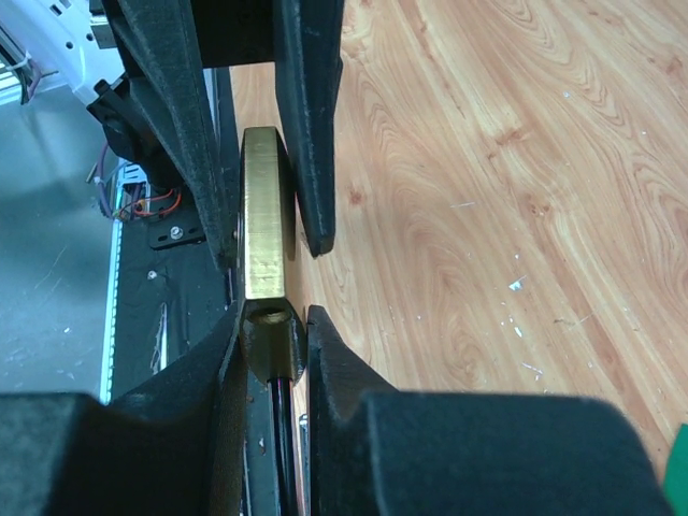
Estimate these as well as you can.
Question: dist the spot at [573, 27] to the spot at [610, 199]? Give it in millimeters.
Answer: Between the spot at [573, 27] and the spot at [610, 199], the distance is 242 millimeters.

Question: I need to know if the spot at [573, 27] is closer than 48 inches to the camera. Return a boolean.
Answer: True

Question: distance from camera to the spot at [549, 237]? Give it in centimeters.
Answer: In this image, the depth of the spot at [549, 237] is roughly 42.5 centimeters.

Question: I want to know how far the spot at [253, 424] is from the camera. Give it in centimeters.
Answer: Along the camera's viewing axis, the spot at [253, 424] is 8.4 centimeters out.

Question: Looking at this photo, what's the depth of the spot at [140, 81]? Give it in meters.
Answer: The spot at [140, 81] sits 0.145 meters from the camera.

